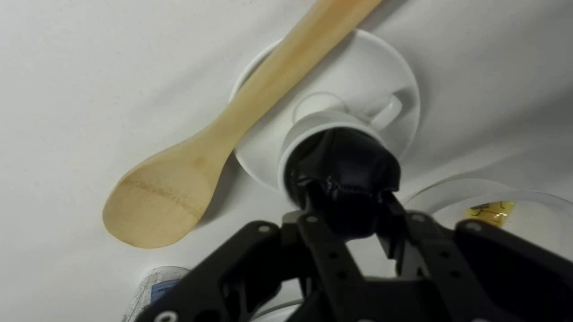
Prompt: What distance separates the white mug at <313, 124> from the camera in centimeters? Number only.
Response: 17.5

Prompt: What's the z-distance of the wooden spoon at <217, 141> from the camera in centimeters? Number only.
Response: 20.6

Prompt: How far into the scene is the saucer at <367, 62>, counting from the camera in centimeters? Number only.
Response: 18.8

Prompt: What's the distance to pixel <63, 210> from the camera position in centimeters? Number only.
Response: 26.3

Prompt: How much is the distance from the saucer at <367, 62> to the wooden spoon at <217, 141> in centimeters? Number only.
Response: 10.1

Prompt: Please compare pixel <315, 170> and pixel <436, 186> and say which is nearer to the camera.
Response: pixel <315, 170>

